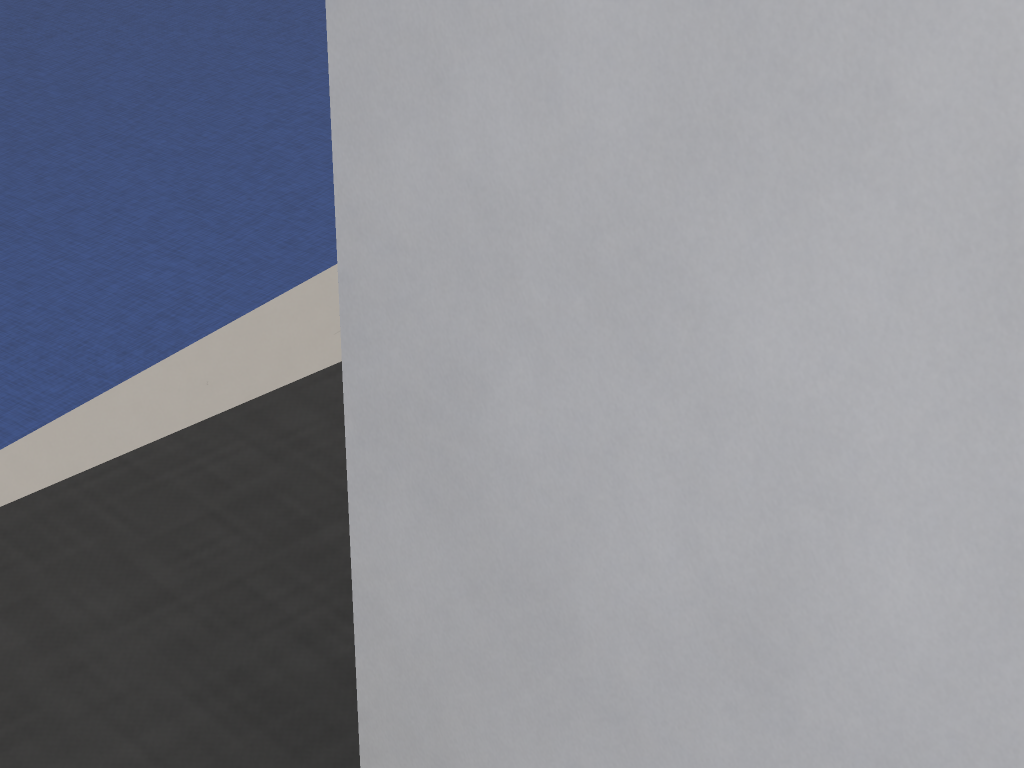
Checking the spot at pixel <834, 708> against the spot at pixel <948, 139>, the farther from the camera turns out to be the spot at pixel <834, 708>.
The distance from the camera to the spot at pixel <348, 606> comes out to 17.4 inches.
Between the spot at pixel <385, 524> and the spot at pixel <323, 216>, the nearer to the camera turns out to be the spot at pixel <385, 524>.
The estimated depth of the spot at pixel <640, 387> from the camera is 9.0 inches.
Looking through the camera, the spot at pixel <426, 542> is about 11.2 inches away.
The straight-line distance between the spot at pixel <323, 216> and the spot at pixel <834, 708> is 98.8 inches.
